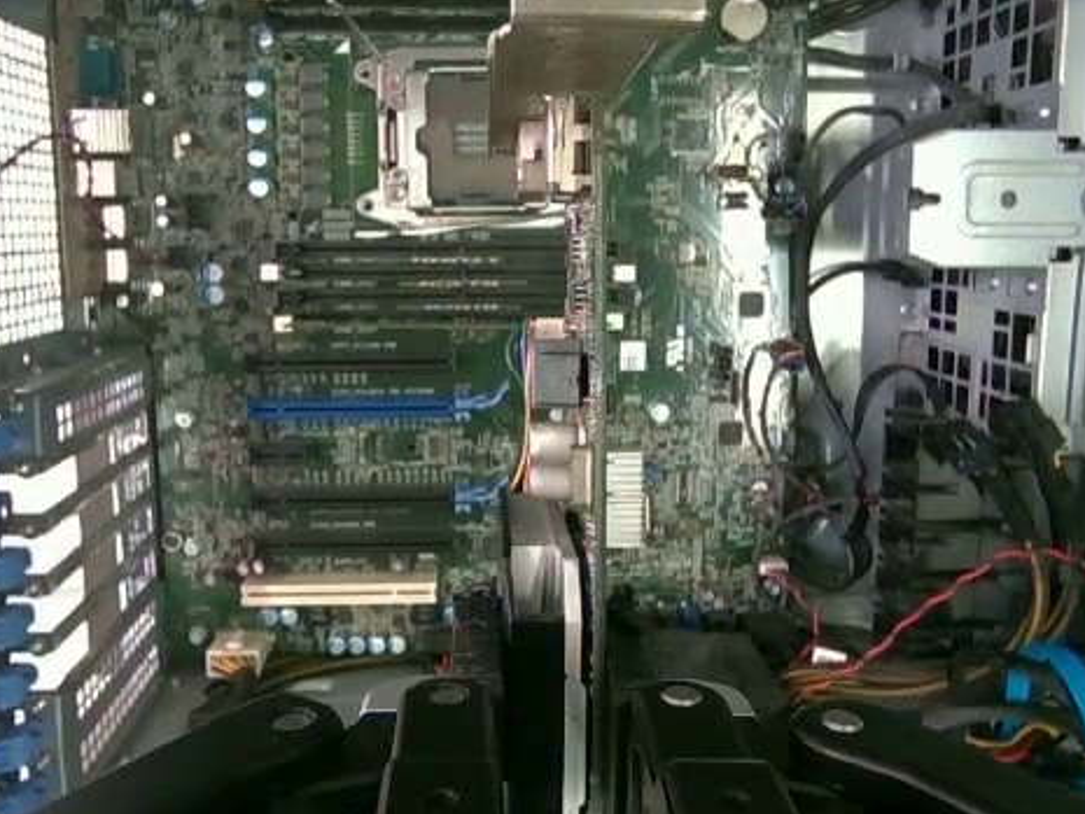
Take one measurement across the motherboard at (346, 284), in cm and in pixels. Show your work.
True size ≈ 29.1 cm
Edge pixels: (105, 294), (781, 267)
Apparent size = √((781 - 105)² + (294 - 267)²) = 677 px
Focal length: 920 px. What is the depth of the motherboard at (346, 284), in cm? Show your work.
Depth = focal length · true size / apparent size = 920 · 29.1 / 677 = 39.5 cm
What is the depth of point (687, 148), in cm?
39.7
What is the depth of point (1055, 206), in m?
0.324
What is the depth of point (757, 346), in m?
0.410
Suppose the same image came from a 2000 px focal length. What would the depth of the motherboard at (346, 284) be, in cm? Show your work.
Depth = focal length · true size / apparent size = 2000 · 29.1 / 677 = 86.0 cm
